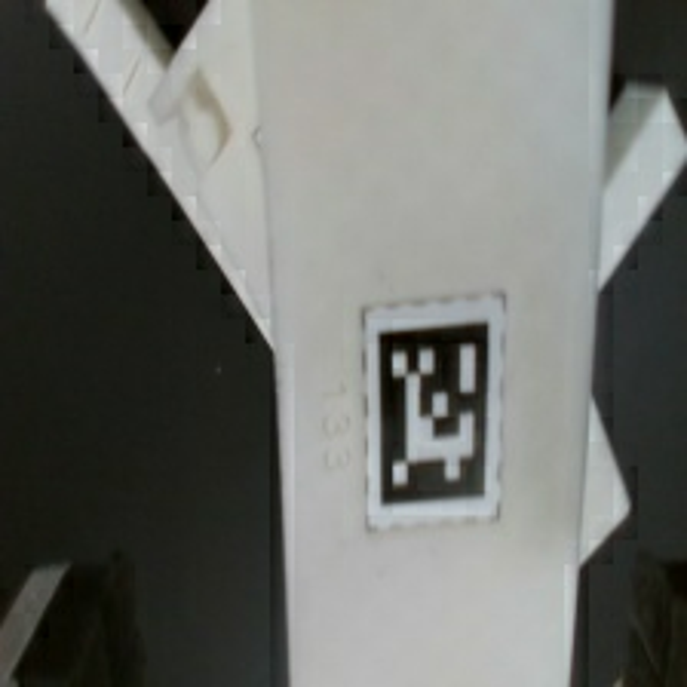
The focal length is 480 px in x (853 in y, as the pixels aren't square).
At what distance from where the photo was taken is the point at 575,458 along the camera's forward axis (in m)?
0.09

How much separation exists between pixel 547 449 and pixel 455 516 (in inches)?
0.72

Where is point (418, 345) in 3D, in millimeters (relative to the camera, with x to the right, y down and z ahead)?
(13, 1, 87)

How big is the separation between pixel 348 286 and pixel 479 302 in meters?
0.02

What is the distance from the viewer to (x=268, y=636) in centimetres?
29.3

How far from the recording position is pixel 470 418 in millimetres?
90

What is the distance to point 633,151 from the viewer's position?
218mm

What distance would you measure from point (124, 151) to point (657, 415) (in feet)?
0.97

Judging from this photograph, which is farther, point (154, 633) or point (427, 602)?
point (154, 633)

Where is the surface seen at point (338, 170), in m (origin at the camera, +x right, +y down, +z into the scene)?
(-0.002, -0.016, 0.081)

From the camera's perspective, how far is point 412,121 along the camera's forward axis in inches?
3.14

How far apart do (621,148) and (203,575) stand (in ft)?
0.83

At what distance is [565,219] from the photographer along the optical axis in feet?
0.27

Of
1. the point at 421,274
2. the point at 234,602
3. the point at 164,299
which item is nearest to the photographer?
the point at 421,274

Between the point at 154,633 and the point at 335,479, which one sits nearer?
the point at 335,479

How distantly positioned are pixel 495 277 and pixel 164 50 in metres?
0.18

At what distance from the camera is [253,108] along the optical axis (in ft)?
0.36

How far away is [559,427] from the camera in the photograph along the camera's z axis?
0.09 meters

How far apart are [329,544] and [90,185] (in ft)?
0.66

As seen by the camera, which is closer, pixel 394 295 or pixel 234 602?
pixel 394 295

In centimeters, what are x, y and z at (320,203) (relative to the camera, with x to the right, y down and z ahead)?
(-0.5, -1.3, 8.2)

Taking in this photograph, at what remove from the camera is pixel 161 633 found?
290 millimetres

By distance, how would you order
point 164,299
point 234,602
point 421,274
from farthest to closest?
point 234,602
point 164,299
point 421,274
